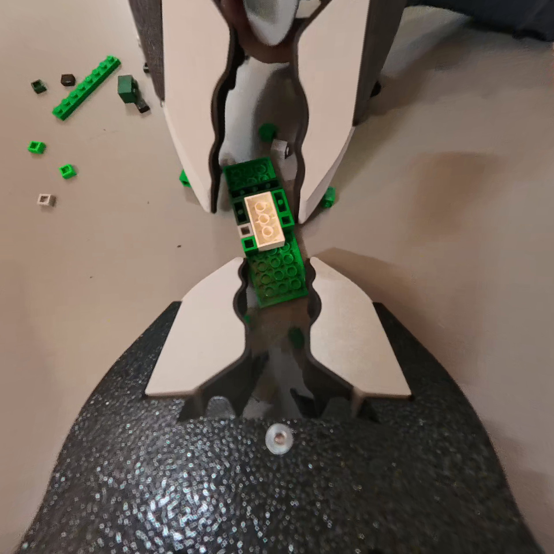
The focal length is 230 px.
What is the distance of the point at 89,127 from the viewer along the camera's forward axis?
0.169 metres

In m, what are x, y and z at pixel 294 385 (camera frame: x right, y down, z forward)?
(0.010, 0.062, 0.132)

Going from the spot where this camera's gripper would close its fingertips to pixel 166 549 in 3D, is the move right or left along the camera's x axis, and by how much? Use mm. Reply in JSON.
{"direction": "left", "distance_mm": 18}

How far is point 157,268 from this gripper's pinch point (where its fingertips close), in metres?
0.076

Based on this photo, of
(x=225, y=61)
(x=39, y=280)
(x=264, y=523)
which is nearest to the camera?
(x=264, y=523)

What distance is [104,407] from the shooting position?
58 mm

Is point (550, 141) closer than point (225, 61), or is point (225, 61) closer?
point (225, 61)

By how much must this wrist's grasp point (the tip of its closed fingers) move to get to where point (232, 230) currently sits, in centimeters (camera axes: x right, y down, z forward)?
(-2.9, -2.2, 0.8)

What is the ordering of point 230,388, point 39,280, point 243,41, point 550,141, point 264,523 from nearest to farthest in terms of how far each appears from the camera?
point 264,523 → point 230,388 → point 243,41 → point 39,280 → point 550,141

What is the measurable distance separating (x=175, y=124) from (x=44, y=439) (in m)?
0.178

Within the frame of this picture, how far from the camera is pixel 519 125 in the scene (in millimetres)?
168

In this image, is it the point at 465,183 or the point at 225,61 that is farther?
the point at 465,183

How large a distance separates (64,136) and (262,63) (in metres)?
0.156

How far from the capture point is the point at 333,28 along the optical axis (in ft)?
0.295

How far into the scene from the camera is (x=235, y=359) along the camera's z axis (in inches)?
2.78

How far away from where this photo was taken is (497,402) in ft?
0.425

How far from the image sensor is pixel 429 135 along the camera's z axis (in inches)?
6.56

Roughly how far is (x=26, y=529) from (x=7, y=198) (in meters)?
0.193

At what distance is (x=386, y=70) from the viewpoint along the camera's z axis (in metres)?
0.179

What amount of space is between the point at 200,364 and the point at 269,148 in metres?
0.153

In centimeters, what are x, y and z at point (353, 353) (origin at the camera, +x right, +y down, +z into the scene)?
(2.4, 2.4, 7.3)

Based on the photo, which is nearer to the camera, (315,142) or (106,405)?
(106,405)

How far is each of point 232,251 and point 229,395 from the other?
0.094 metres

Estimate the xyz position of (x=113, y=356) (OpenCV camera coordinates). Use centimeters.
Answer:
(-9.5, 4.6, 13.5)

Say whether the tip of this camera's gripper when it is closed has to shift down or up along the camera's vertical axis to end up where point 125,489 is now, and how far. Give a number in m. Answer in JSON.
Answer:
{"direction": "down", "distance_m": 0.048}

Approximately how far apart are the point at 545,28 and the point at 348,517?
31.8 cm

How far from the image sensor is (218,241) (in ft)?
0.494
